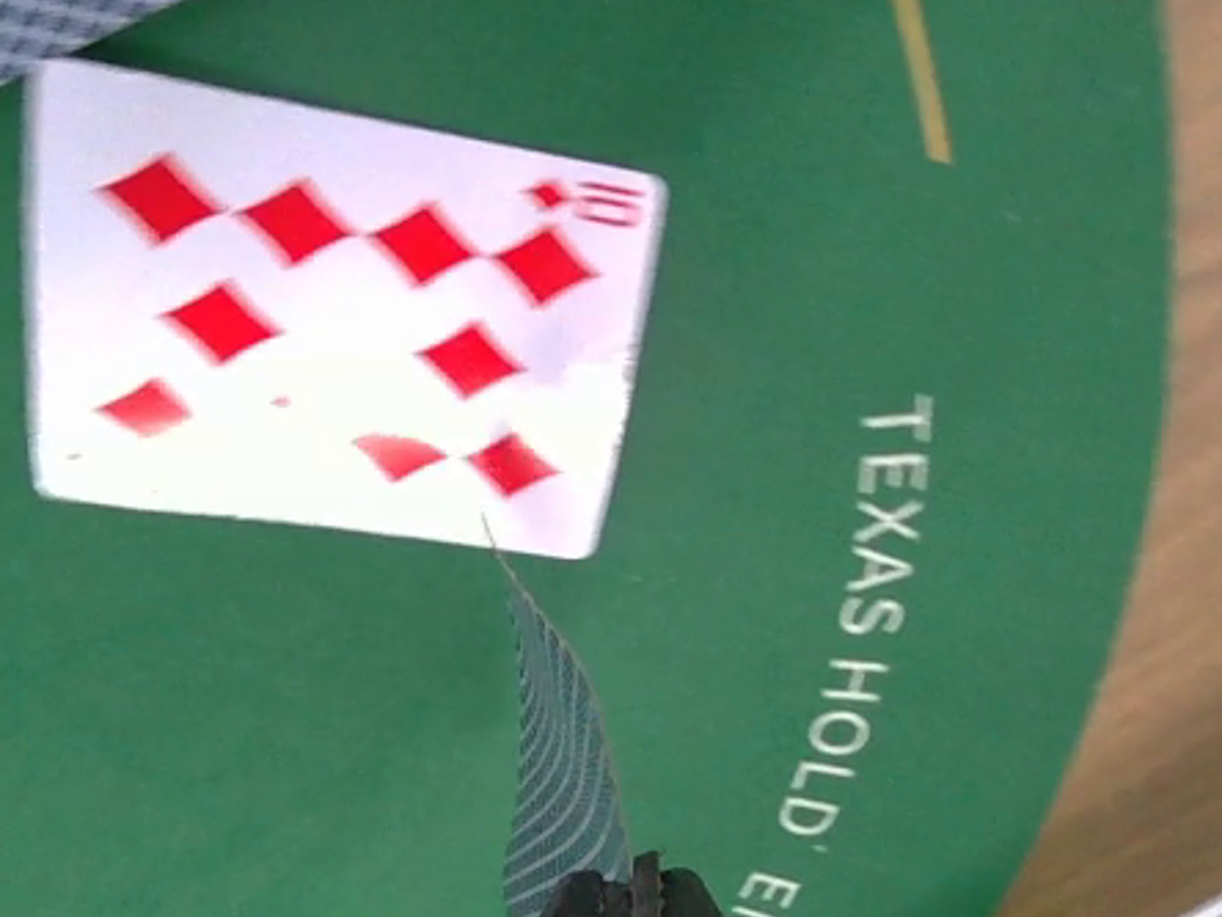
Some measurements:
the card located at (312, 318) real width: 61 mm.
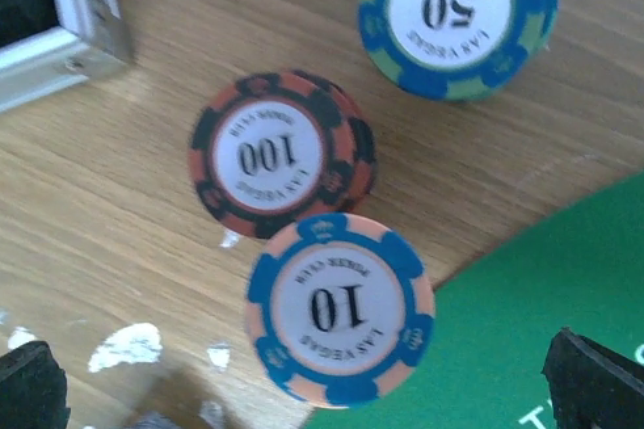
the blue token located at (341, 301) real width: 39 mm.
